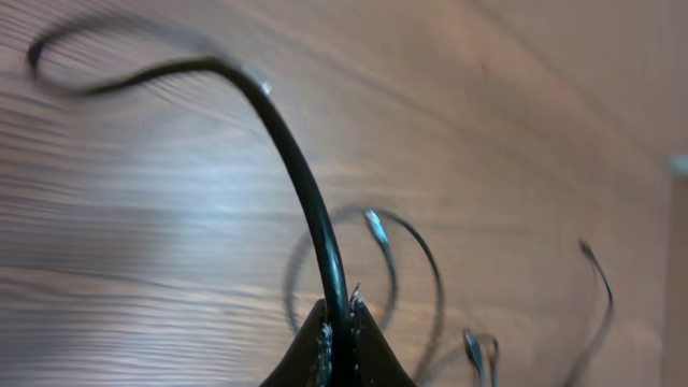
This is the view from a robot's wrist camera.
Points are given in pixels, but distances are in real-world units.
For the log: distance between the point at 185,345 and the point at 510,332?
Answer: 40.6 centimeters
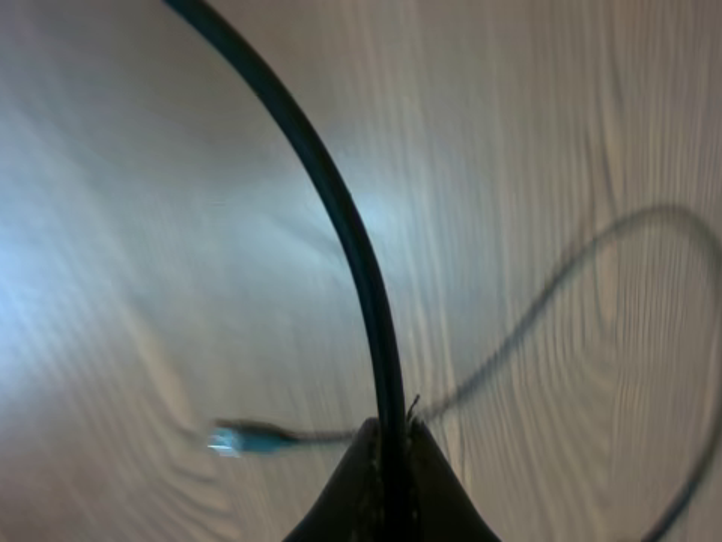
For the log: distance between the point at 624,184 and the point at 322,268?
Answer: 19.5 centimeters
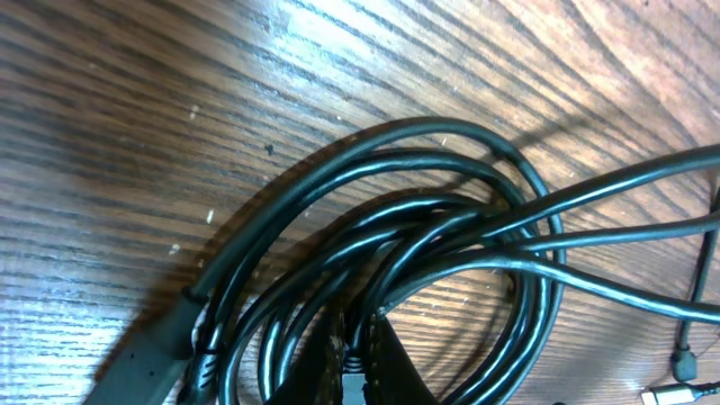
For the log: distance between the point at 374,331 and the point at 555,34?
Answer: 9.0 centimeters
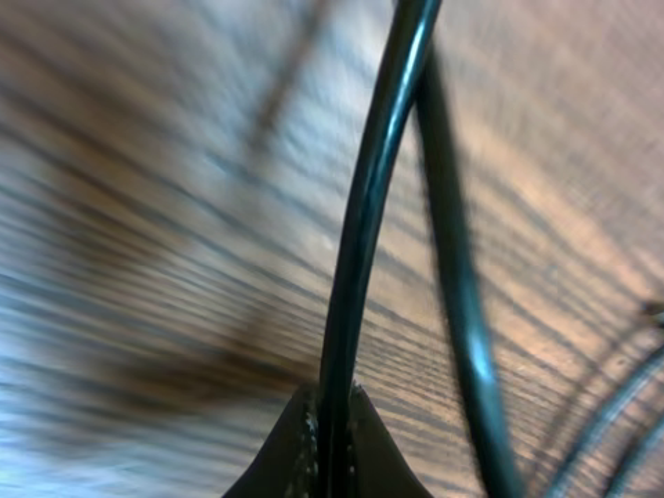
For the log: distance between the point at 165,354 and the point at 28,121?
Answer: 4.8 centimeters
